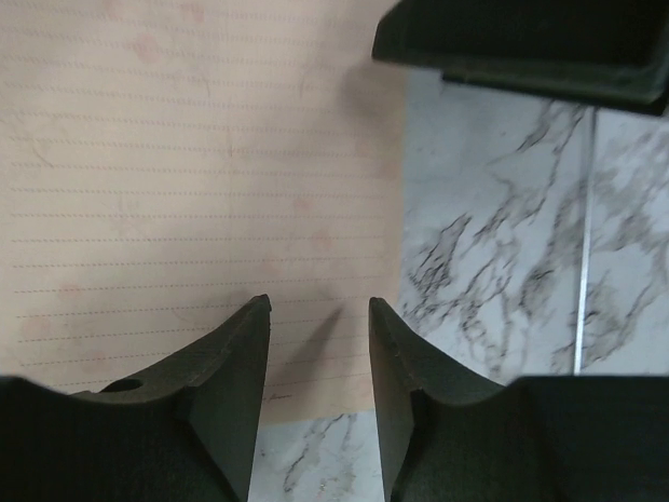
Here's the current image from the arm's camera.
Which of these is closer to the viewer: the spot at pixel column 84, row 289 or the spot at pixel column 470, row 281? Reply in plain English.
Looking at the spot at pixel column 84, row 289 and the spot at pixel column 470, row 281, what sits nearer the lens is the spot at pixel column 84, row 289.
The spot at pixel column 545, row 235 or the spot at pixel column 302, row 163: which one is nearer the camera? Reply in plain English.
Of the spot at pixel column 302, row 163 and the spot at pixel column 545, row 235, the one nearer the lens is the spot at pixel column 302, row 163.
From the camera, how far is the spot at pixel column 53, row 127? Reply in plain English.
The distance from the camera to the spot at pixel column 53, row 127 is 5.4 inches.
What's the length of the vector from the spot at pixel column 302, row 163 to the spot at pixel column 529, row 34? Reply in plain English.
The estimated distance from the spot at pixel column 529, row 34 to the spot at pixel column 302, row 163 is 3.4 inches.
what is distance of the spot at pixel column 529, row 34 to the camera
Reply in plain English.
The z-distance from the camera to the spot at pixel column 529, row 34 is 4.0 inches.
